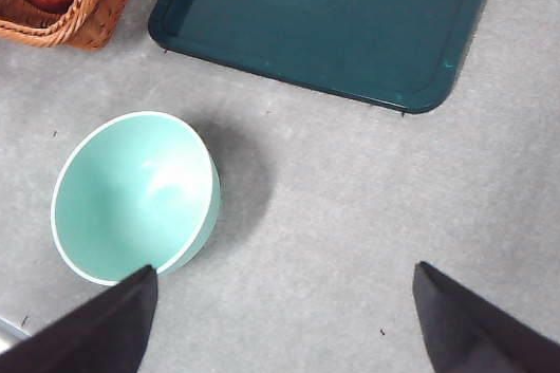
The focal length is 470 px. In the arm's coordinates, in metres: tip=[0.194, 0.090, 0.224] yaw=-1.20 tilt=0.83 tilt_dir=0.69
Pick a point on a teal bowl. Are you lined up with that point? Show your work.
Teal bowl: at (134, 196)
Going straight down, the gripper lands at: (385, 333)
Error right in the picture ≈ -0.185 m
Error up in the picture ≈ 0.103 m
Picture right, in the arm's axes = (cos(yaw), sin(yaw)) = (cos(-1.20), sin(-1.20)) = (0.362, -0.932)
Picture up, in the arm's axes = (-sin(yaw), cos(yaw)) = (0.932, 0.362)
Move = error right × picture right + error up × picture up = -0.185 × (0.362, -0.932) + 0.103 × (0.932, 0.362) = (0.029, 0.210) m
Goal = tip + move = (0.194, 0.090) + (0.029, 0.210) = (0.223, 0.300) m
Length of the move = √(0.029² + 0.210²) = 0.212 m
Lined up (within 0.02 m)? 0.212 ≥ 0.02, so no
